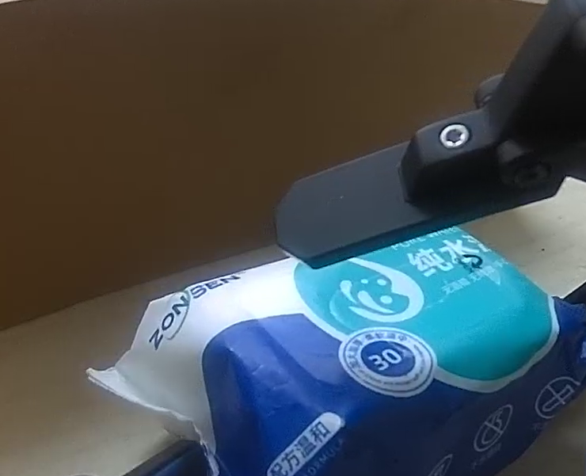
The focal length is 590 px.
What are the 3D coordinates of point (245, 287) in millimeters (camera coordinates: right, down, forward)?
(-11, 11, 137)

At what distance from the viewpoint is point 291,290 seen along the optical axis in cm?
13.5

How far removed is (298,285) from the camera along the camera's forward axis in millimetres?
137

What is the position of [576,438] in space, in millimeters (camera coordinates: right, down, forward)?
(86, 61, 164)

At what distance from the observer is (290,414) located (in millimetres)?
112

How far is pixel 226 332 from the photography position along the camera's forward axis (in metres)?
0.128

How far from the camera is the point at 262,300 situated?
133 millimetres

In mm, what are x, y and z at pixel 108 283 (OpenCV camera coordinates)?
(-71, 16, 226)

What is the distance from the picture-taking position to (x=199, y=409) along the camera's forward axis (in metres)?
0.129

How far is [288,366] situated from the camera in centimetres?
11.8

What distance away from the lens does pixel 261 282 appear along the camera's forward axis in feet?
0.451

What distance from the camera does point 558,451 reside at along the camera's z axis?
0.161 meters
